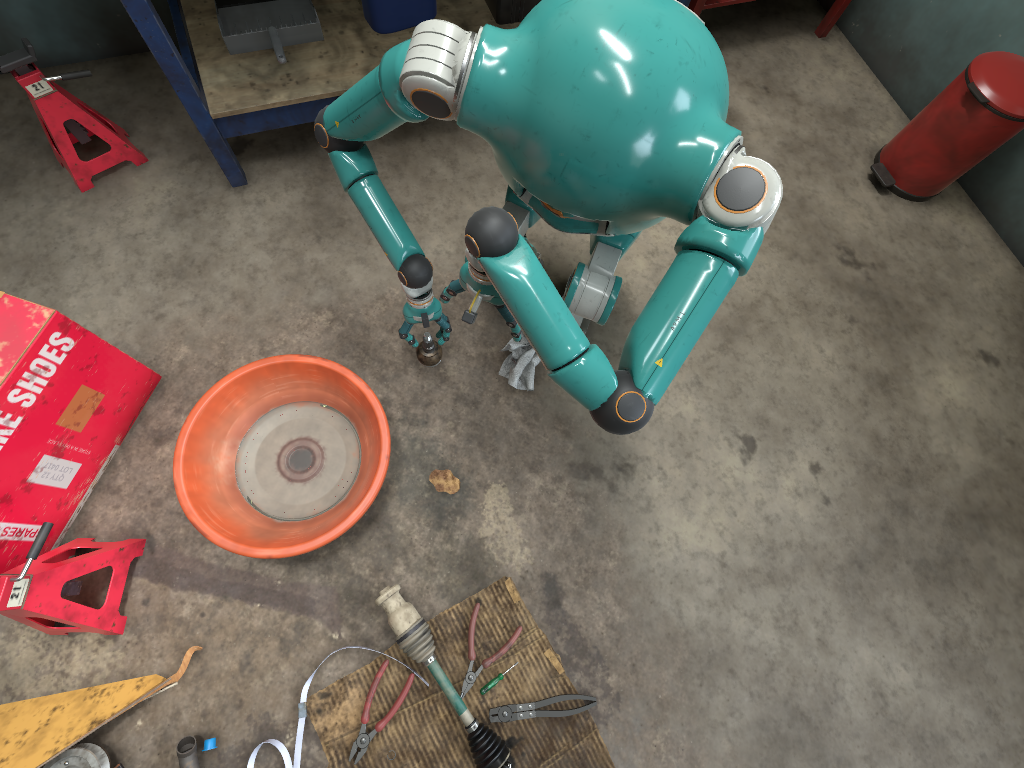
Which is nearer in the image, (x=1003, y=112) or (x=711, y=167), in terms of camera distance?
(x=711, y=167)

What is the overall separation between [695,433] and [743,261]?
0.771 metres

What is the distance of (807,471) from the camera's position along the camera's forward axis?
53.23 inches

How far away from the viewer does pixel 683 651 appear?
116.9 centimetres

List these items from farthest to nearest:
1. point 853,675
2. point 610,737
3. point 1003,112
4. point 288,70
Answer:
1. point 1003,112
2. point 288,70
3. point 853,675
4. point 610,737

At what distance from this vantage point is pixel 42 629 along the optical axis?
39.41 inches

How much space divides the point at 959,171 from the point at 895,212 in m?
0.188

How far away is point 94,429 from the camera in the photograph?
1092 mm

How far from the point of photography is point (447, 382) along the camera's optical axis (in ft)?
4.351

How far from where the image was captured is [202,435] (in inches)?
43.81

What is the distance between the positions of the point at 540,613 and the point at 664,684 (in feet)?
1.059

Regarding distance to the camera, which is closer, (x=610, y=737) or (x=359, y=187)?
(x=359, y=187)

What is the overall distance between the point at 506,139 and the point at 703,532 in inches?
40.89

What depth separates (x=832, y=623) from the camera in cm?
122.7

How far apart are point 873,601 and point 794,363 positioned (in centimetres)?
64.8

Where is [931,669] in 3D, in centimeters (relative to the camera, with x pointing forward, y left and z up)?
(121.6, -102.6, -69.8)

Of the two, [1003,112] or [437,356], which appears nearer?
[437,356]

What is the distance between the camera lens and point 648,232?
5.119 feet

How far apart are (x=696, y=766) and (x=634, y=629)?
298 mm

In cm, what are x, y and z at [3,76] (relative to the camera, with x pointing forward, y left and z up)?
(149.6, 153.0, 92.5)

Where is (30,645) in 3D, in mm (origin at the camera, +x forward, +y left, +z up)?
(1038, 1005, -546)

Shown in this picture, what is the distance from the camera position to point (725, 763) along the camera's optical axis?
1.102 meters

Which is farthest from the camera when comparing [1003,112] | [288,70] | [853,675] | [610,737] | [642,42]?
[1003,112]
